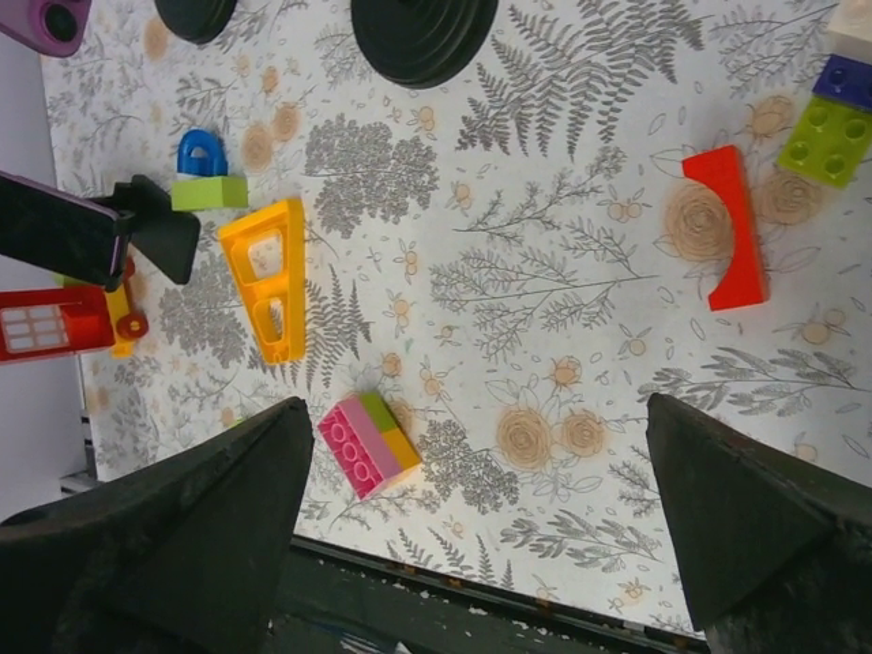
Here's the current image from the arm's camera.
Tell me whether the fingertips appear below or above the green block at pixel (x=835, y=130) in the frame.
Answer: In the frame, the fingertips are below the green block at pixel (x=835, y=130).
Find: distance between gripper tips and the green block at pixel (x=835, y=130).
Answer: The green block at pixel (x=835, y=130) is 0.222 m away.
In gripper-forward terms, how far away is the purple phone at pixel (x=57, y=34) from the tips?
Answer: 0.177 m forward.
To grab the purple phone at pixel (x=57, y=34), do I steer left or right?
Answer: My answer: left.
